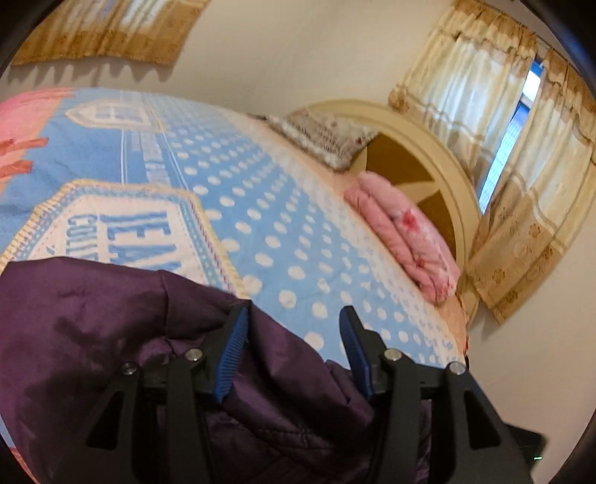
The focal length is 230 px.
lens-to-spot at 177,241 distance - 258 mm
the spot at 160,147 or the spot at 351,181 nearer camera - the spot at 160,147
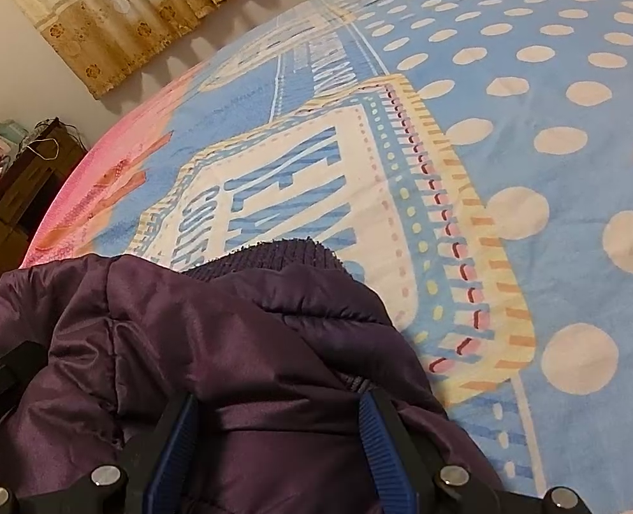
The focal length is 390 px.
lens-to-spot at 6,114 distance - 1694 mm
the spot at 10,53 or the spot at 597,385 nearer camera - the spot at 597,385
